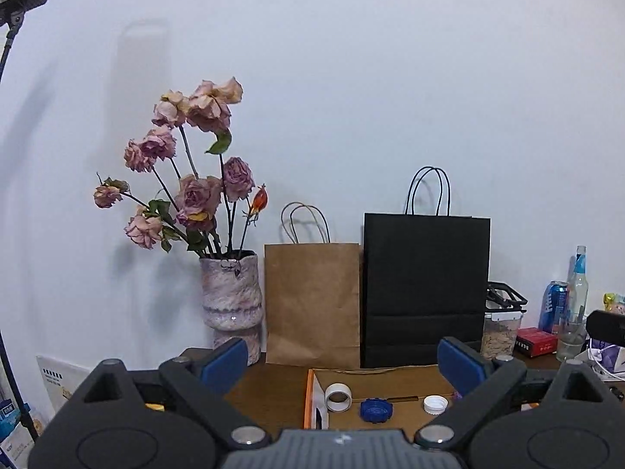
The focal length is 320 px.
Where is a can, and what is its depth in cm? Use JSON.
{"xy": [554, 301], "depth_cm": 71.5}
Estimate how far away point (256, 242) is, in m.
0.720
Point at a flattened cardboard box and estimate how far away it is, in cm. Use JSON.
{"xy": [401, 381], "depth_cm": 53.7}
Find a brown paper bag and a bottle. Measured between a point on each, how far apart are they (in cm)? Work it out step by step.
Brown paper bag: at (311, 303), depth ~ 67.4 cm
Bottle: at (577, 292), depth ~ 70.2 cm
Difference across the image ~ 69.6 cm
Depth difference = 70.2 - 67.4 = 2.8 cm
Distance = sqrt(difference across the image**2 + depth difference**2) = sqrt(69.6**2 + 2.8**2) = 69.7 cm
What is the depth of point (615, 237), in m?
0.730
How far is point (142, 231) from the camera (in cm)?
48.7
